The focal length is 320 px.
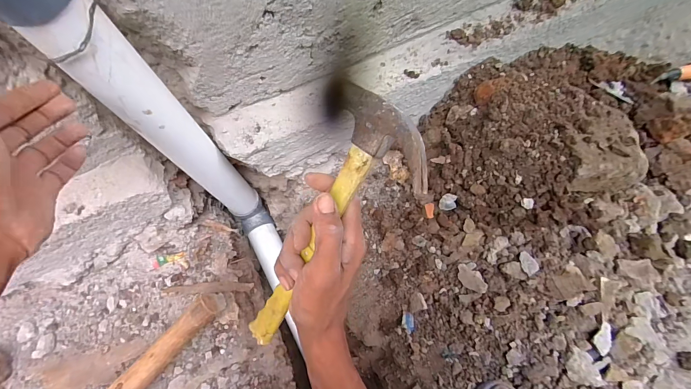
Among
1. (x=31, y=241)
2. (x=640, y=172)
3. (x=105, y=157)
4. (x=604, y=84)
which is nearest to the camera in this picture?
(x=31, y=241)

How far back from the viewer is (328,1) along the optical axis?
15.18 inches

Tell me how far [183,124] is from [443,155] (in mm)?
398

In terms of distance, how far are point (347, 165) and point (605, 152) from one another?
44.6cm

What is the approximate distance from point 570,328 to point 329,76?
0.550 metres

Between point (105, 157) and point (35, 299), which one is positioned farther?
point (35, 299)

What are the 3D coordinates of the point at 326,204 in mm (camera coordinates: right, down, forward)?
(-15, 8, 262)

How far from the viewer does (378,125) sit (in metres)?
0.251

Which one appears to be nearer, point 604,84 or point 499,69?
point 499,69

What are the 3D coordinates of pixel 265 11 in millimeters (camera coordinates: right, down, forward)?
(-90, -205, 363)

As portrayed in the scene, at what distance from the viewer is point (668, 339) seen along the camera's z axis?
53.2cm

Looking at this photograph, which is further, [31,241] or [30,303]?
[30,303]

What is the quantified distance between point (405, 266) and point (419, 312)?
80 millimetres

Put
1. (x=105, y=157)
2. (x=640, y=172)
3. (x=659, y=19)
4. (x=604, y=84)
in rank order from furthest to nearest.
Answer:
(x=659, y=19)
(x=604, y=84)
(x=640, y=172)
(x=105, y=157)

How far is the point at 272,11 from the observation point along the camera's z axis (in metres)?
0.366

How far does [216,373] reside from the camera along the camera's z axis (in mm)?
536

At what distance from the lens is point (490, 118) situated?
0.519 m

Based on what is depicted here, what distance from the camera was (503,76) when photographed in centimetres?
53.4

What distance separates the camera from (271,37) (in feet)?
1.302

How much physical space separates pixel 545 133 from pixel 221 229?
573 millimetres

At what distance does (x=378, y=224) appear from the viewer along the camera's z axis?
1.943 ft

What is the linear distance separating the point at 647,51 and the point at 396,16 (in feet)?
2.095

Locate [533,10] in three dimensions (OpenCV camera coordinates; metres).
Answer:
(0.316, -0.310, 0.545)
